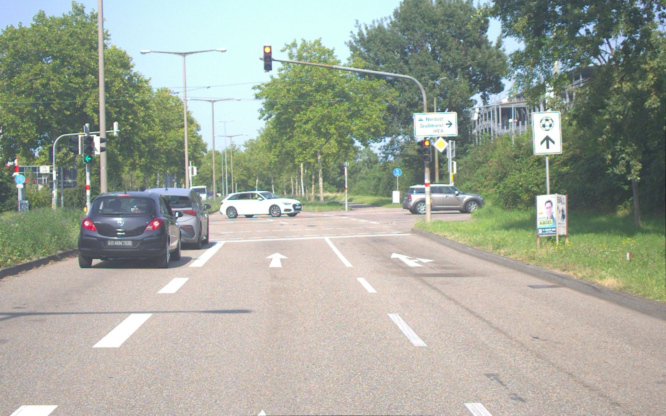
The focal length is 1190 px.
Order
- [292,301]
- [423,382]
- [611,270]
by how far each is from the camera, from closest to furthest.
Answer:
[423,382], [292,301], [611,270]

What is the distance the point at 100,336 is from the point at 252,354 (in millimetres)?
2127

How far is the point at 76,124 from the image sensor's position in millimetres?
77807

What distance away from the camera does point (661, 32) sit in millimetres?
24048

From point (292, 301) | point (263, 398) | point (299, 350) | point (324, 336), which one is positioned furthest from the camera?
point (292, 301)

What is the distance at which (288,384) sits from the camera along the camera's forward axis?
31.3 ft

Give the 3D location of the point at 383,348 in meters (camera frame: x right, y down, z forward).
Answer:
(0.51, 1.40, 11.57)

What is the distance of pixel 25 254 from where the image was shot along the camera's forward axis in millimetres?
21822

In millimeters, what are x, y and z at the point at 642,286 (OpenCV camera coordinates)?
(4218, 1115, 16054)

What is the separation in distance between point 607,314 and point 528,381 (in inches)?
212

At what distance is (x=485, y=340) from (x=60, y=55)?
66.6 meters

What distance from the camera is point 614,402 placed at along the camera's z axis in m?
8.59

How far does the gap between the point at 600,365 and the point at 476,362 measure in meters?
1.09

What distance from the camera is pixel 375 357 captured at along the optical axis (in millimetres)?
11072

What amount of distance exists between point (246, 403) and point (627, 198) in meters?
28.0

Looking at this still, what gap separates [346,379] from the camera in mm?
9761

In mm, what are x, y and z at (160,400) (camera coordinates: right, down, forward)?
(-1256, 1440, 8744)

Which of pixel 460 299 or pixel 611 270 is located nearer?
pixel 460 299

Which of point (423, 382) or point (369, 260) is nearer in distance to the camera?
point (423, 382)

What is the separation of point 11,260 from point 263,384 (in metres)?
11.8

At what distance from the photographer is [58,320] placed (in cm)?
1384

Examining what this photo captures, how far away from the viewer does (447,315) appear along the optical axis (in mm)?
14538

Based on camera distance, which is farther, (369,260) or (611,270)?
(369,260)
